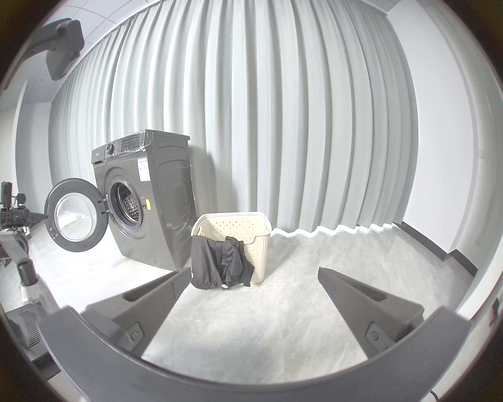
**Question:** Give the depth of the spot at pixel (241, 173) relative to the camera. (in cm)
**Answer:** 107.9

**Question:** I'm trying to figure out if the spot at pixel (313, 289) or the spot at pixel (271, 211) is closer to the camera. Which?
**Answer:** spot at pixel (313, 289)

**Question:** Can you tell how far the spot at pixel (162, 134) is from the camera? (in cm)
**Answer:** 58.6

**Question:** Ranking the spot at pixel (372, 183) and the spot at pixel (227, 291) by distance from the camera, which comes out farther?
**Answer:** spot at pixel (372, 183)

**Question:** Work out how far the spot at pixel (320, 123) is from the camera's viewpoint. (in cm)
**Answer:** 88.6

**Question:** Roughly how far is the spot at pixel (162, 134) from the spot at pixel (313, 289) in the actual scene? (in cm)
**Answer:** 118.2

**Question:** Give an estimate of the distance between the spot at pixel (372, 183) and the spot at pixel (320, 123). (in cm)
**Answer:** 73.8

